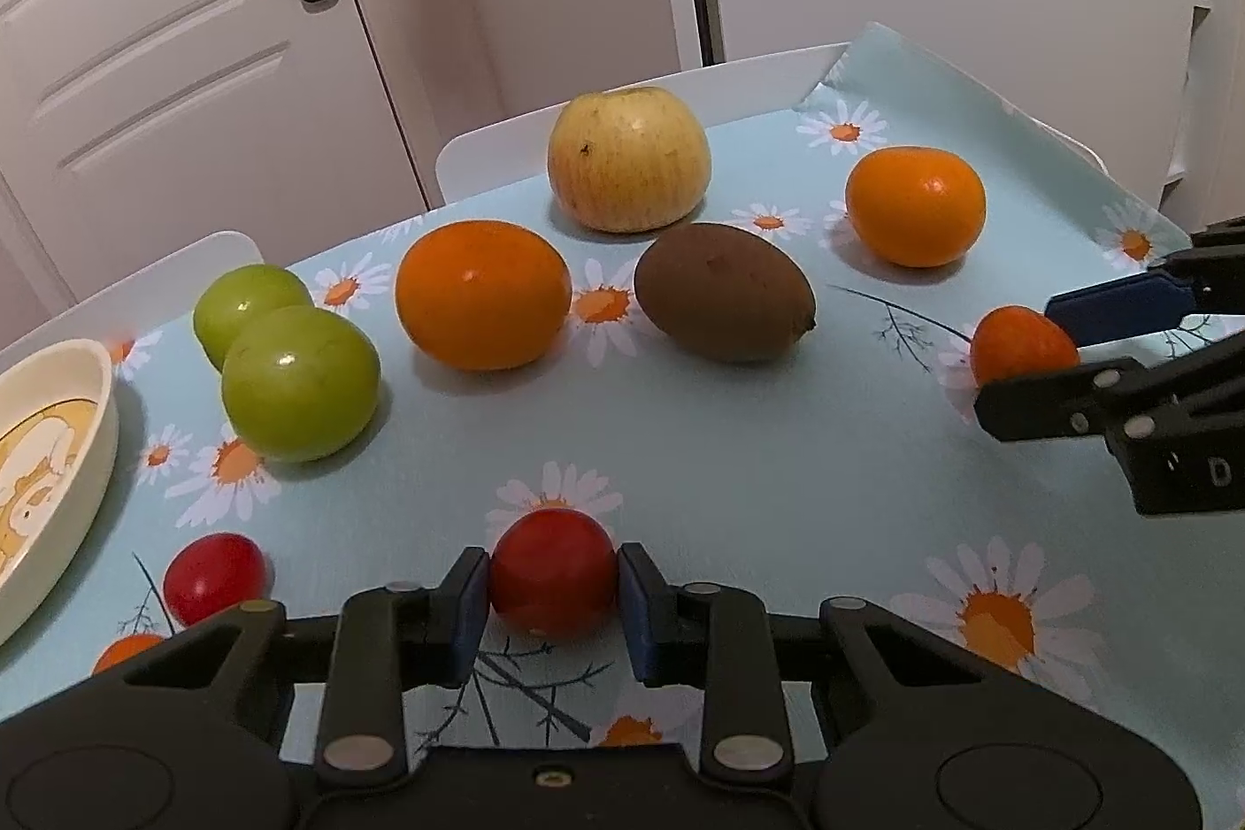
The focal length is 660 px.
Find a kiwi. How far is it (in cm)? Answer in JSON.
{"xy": [723, 305], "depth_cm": 19.8}
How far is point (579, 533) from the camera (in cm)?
14.7
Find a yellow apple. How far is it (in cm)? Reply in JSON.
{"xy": [630, 159], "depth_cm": 25.4}
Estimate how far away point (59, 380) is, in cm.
28.6
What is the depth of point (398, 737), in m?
0.064
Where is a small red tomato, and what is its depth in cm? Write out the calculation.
Position in the image: (555, 584)
Opposite edges: (552, 639), (557, 504)
Apparent size = √((557 − 552)² + (639 − 504)²) = 135 px
True size ≈ 3.1 cm
Distance from the camera = focal length × true size ÷ apparent size = 660 × 3.1 ÷ 135 = 15.2 cm
